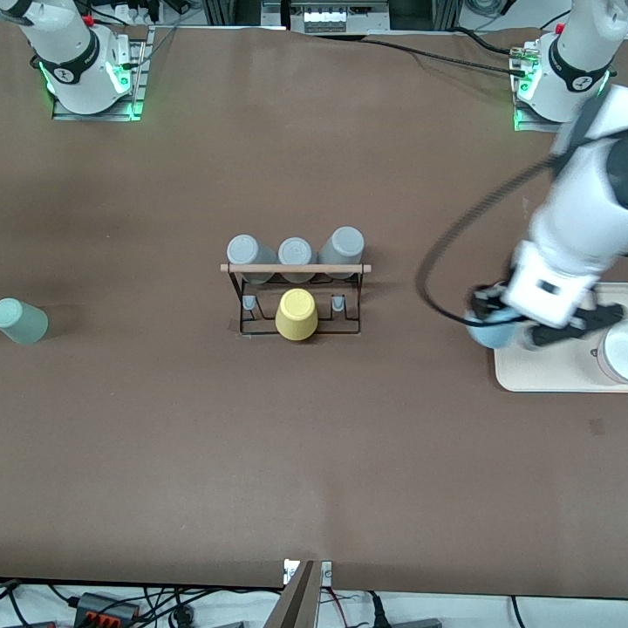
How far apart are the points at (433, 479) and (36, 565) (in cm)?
70.1
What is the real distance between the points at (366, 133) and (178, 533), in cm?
88.7
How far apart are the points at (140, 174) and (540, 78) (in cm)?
87.6
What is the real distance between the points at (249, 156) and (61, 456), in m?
0.708
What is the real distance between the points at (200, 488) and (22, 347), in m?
0.444
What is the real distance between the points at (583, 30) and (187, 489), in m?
1.111
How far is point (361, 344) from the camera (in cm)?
109.9
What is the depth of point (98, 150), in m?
1.241
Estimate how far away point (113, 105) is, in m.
1.287
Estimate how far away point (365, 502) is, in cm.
100.4
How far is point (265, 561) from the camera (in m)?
0.973
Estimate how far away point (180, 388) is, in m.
1.070
